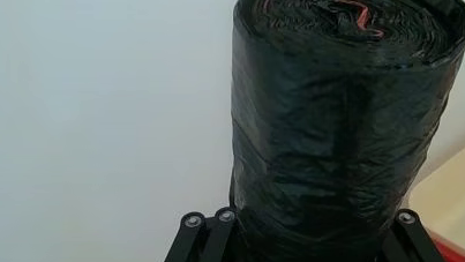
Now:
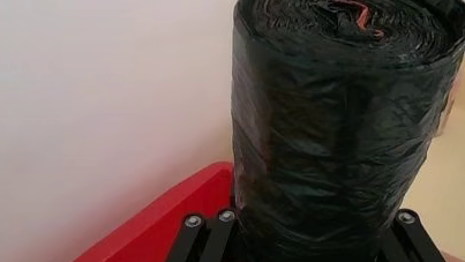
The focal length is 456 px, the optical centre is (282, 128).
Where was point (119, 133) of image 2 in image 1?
hidden
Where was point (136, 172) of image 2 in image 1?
hidden
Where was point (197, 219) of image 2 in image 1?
on the gripper
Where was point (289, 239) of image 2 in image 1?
on the gripper
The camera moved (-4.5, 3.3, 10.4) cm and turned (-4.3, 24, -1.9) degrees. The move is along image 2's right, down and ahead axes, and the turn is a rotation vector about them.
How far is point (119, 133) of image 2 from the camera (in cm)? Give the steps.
In image 1: hidden, so can't triangulate
Depth ≈ 30.3 cm
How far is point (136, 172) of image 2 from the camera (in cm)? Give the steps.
In image 1: hidden, so can't triangulate
Depth ≈ 33.2 cm
